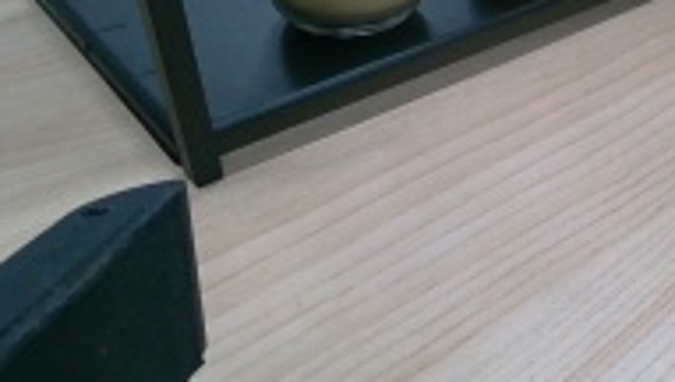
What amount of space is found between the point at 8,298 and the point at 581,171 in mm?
250

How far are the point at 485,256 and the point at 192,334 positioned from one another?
174 mm

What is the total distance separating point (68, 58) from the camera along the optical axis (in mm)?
395

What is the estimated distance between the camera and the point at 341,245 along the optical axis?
269 mm

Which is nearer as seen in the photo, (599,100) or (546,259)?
(546,259)

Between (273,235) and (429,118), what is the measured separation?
3.60 inches

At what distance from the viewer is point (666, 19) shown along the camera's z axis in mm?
389

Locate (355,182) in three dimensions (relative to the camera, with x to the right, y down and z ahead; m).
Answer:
(0.008, -0.004, 0.297)

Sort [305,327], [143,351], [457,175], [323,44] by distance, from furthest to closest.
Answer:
1. [323,44]
2. [457,175]
3. [305,327]
4. [143,351]

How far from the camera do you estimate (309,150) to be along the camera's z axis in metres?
0.314

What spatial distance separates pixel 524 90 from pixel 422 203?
94 mm

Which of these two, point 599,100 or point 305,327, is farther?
point 599,100

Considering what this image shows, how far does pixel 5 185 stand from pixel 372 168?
0.138 meters

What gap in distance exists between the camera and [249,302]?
25.3cm

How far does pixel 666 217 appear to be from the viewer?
264 mm

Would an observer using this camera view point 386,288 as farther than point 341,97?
No

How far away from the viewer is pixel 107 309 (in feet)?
0.260

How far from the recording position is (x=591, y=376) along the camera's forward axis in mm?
216

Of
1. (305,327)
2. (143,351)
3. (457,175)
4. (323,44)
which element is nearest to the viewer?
(143,351)

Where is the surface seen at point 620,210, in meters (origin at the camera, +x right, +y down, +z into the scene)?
(0.104, 0.007, 0.270)

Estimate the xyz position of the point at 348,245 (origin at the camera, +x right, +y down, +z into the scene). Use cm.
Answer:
(0.5, 1.9, 26.9)

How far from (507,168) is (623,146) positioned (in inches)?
2.04

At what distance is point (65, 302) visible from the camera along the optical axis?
0.240 feet
